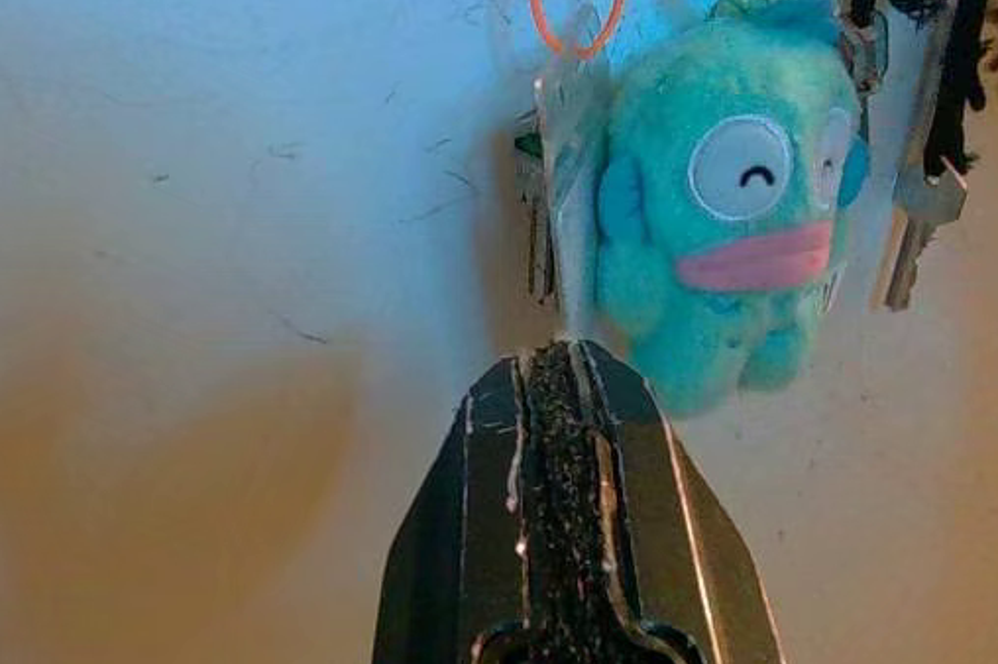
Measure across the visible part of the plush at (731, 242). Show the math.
True size ~ 7.2 cm
Endpoints: (728, 393), (736, 12)
Size in pixels = sqrt((736 - 728)**2 + (393 - 12)**2) = 381 px
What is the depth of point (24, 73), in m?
0.110
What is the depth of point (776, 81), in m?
0.133
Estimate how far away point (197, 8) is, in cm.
11.6
